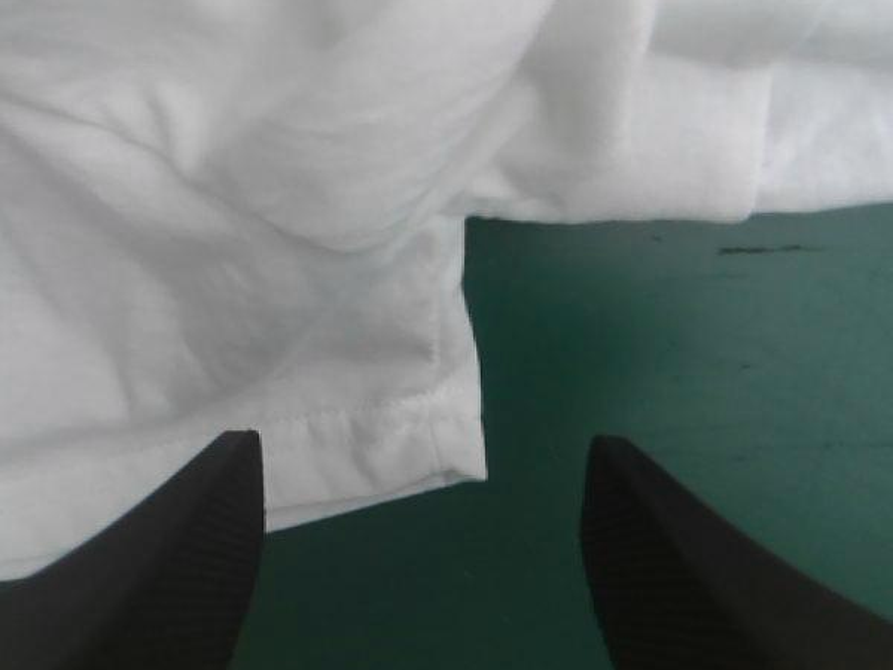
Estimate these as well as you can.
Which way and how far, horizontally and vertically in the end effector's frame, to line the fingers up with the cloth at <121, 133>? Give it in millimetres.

61 to the left; 50 up

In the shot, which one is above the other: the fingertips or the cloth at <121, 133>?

the cloth at <121, 133>

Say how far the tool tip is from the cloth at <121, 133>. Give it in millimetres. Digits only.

94

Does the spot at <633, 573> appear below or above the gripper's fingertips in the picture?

below

